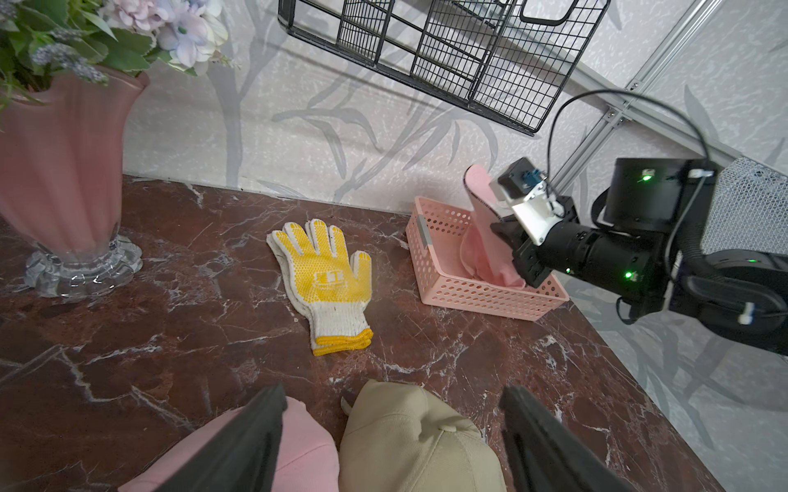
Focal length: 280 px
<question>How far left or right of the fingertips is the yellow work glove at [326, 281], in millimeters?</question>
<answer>Around 100 mm left.</answer>
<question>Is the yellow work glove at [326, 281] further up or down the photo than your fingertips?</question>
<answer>The yellow work glove at [326, 281] is further up in the photo.</answer>
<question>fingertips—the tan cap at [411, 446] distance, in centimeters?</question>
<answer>Close to 16.8 cm.</answer>
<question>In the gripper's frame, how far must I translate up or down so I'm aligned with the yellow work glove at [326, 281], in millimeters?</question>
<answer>Shift 150 mm down.</answer>
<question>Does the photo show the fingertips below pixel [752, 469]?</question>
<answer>No.</answer>
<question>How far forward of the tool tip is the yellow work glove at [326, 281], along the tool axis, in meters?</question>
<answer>0.293 m from the fingertips.</answer>
